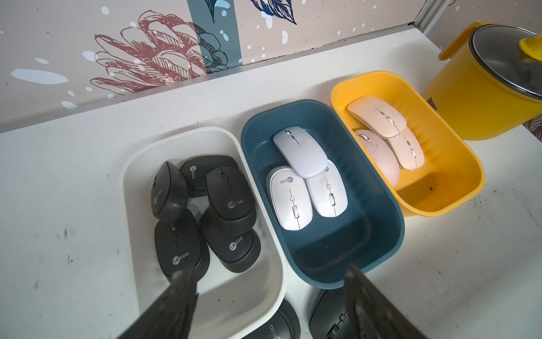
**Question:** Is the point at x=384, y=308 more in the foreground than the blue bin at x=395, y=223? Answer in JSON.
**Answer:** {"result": true}

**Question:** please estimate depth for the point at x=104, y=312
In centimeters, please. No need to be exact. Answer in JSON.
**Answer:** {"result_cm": 24}

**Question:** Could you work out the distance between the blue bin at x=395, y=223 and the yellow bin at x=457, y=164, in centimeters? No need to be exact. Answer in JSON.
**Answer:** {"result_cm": 18}

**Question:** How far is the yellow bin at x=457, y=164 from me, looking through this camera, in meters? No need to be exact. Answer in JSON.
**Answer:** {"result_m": 0.32}

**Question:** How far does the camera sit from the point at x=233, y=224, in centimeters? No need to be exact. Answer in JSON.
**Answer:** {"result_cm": 24}

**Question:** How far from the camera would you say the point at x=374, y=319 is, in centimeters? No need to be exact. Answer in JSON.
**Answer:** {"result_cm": 7}

